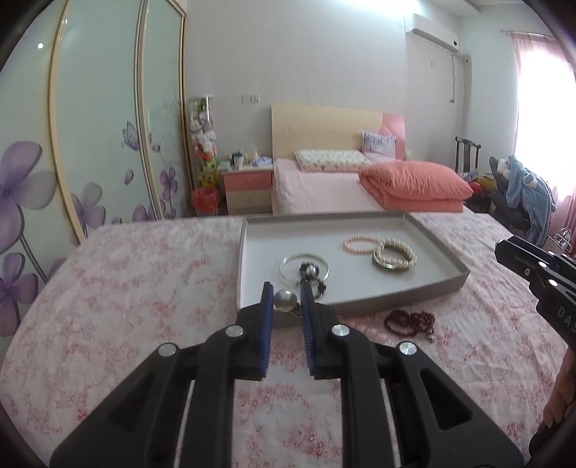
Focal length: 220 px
Question: Say whether the point at (194,59) is located less than 1 metre from the camera that shot this. Format: JSON
Answer: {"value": false}

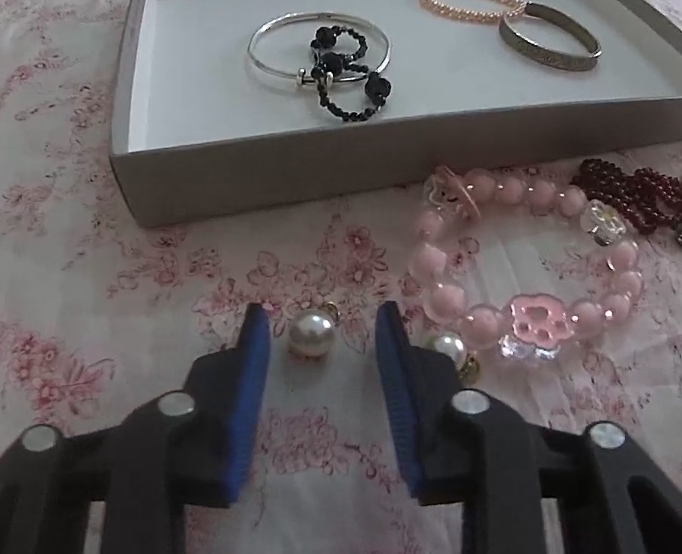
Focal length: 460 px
Question: Say whether the point at (26,137) is located less than 0.09 metres from the camera that shot this. Format: JSON
Answer: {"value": false}

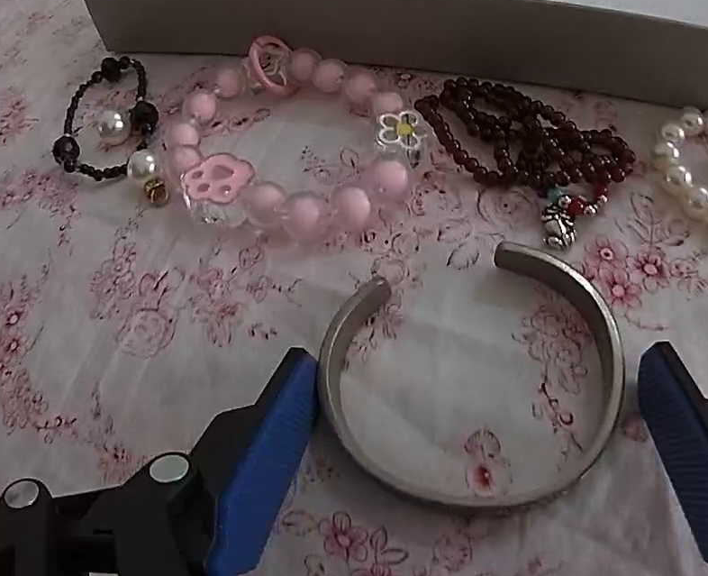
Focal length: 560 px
Question: Say whether the point at (40,434) is located less than 0.08 metres from the camera that shot this. Format: JSON
Answer: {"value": false}

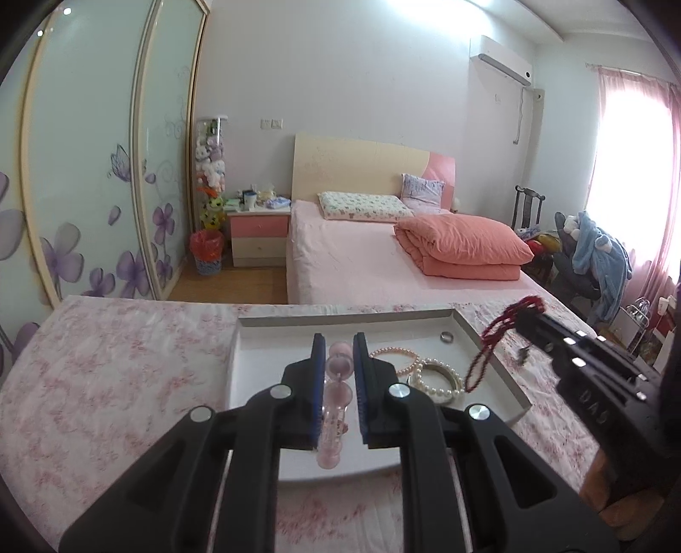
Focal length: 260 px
Question: Say whether the point at (523,289) is located less than 0.5 metres from the camera that shot this. Format: JSON
Answer: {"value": false}

